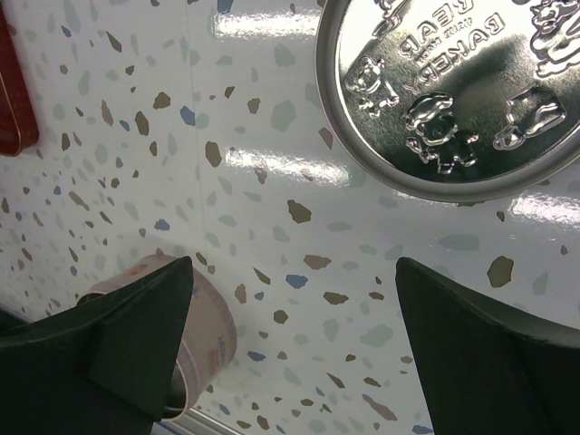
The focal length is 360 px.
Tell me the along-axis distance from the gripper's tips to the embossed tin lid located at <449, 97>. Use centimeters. 8.1cm
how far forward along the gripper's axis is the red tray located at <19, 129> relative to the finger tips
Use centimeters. 19.3cm
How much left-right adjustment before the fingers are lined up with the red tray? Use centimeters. Left 25.6cm
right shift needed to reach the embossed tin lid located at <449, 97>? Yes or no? Yes
